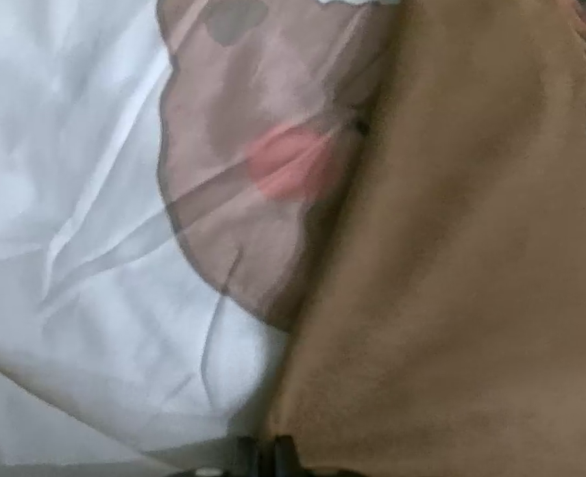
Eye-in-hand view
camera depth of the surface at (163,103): 17.6 centimeters
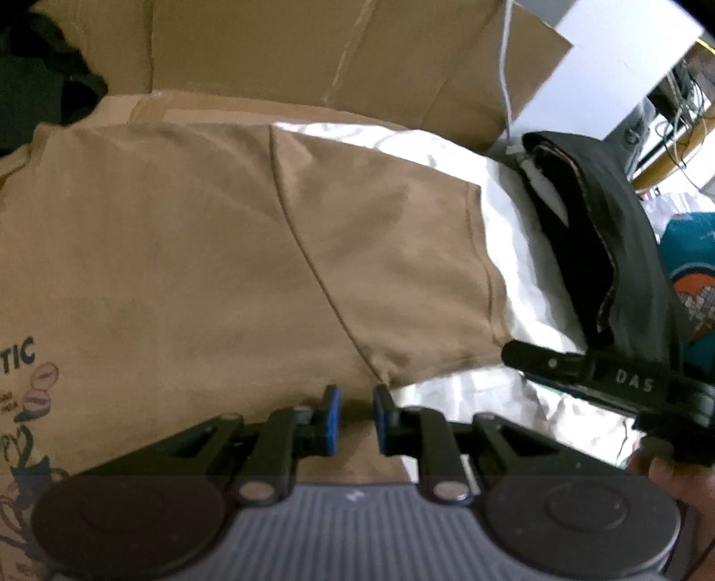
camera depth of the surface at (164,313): 15.6 centimeters
